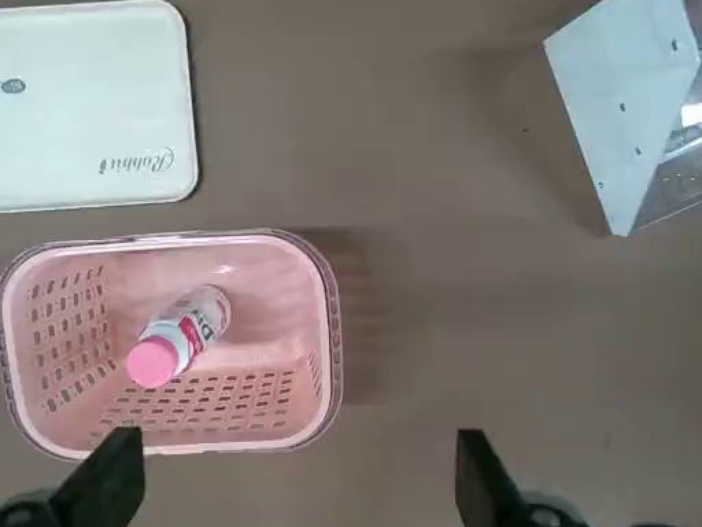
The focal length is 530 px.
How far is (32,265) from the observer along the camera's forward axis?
1.455 feet

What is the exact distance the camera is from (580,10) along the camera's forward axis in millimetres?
599

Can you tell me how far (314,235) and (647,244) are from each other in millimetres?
394

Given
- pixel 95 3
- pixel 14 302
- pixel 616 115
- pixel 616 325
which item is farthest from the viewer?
pixel 616 325

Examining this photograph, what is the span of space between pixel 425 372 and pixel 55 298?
41.7 centimetres

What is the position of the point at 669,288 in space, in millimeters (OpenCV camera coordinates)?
(381, 30, 647)

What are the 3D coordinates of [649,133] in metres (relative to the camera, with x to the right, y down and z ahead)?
(0.269, -0.117, 0.487)

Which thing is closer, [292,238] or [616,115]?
[292,238]

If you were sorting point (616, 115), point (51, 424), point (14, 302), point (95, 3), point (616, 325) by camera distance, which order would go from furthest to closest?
point (616, 325)
point (95, 3)
point (616, 115)
point (51, 424)
point (14, 302)

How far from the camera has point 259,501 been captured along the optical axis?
26.15 inches

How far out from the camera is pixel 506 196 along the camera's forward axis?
624mm

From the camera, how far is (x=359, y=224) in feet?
2.040

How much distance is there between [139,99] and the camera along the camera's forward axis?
0.588 m

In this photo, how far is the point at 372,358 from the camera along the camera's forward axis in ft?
2.114

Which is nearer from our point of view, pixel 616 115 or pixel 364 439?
pixel 616 115

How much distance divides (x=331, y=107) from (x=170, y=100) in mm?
181

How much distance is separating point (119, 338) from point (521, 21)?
0.588 m

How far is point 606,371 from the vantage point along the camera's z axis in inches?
25.92

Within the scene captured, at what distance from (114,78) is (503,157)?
1.477 ft

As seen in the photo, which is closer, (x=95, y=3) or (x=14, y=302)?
(x=14, y=302)

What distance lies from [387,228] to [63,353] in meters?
0.371

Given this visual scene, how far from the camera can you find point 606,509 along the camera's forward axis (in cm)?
68.4

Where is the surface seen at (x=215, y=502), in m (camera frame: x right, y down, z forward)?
(-0.171, 0.302, 0.662)
